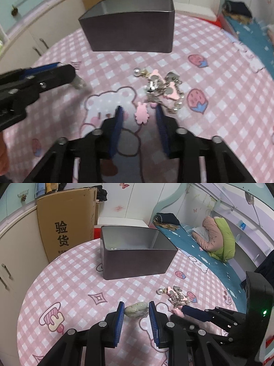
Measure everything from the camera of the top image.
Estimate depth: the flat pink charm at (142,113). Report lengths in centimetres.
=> The depth is 12.9 centimetres.
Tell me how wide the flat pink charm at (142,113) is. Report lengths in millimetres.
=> roughly 15 millimetres
